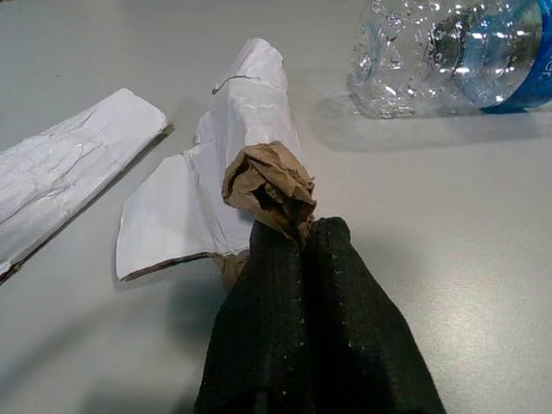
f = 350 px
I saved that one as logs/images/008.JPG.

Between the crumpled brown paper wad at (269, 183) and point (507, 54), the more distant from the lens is point (507, 54).
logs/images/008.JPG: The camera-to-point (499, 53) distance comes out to 0.153 meters.
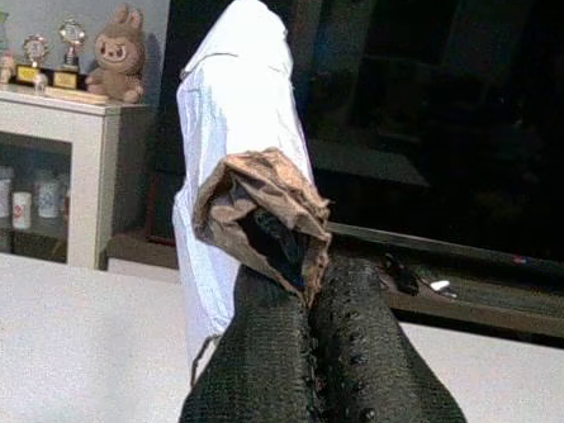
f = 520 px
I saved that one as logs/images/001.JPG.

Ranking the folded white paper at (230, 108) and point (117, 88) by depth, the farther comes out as point (117, 88).
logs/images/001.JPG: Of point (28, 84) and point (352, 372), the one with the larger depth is point (28, 84).
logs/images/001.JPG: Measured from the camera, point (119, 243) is 1.009 meters away.
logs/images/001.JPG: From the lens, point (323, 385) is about 0.071 meters away.
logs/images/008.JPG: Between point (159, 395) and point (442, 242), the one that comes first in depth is point (159, 395).
